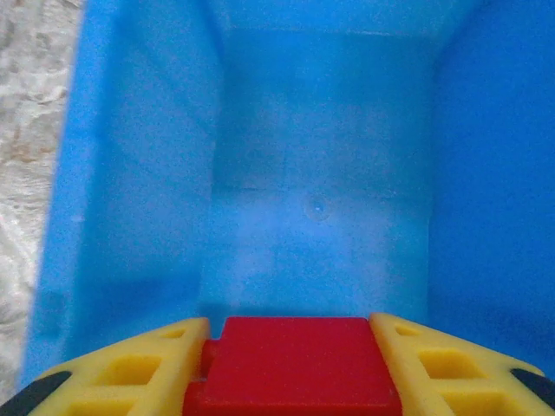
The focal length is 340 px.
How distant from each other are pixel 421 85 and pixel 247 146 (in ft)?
0.359

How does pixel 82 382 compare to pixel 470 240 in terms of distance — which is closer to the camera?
pixel 82 382

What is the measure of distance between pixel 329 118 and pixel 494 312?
0.423 feet

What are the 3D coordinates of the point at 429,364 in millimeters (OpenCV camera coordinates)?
(30, 32, 69)

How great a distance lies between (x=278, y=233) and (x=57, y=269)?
0.120 m

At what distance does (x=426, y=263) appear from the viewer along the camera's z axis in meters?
0.187

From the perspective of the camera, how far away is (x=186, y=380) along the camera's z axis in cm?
7.0

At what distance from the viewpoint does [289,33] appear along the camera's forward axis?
207 mm

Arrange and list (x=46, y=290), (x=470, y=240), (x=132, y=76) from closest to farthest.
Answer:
(x=46, y=290) → (x=132, y=76) → (x=470, y=240)

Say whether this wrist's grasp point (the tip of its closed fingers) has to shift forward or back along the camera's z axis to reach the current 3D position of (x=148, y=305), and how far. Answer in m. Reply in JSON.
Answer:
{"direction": "forward", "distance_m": 0.035}

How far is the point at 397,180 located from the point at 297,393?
0.152m

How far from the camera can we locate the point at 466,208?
0.505ft

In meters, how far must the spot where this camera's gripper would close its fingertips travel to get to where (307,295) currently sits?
0.096

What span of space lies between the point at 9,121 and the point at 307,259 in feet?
0.674

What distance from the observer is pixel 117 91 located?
0.100 meters

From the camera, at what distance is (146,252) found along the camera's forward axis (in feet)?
0.407

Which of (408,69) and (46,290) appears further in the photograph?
(408,69)

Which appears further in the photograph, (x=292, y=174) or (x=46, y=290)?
(x=292, y=174)

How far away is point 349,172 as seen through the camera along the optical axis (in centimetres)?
19.6

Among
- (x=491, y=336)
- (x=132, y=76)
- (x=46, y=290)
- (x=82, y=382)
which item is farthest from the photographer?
(x=491, y=336)

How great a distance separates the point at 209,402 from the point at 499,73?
153 millimetres

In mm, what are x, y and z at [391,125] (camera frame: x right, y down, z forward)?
(64, -49, 198)

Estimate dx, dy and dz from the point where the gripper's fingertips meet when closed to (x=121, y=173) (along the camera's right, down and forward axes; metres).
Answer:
(-0.051, -0.046, 0.012)

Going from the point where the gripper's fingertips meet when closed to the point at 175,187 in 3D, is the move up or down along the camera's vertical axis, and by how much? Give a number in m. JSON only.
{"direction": "up", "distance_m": 0.044}

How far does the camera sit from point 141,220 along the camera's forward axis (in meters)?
0.120

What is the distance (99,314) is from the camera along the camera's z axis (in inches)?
3.83

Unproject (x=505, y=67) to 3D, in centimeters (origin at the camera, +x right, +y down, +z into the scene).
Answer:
(8.7, -5.5, 13.1)
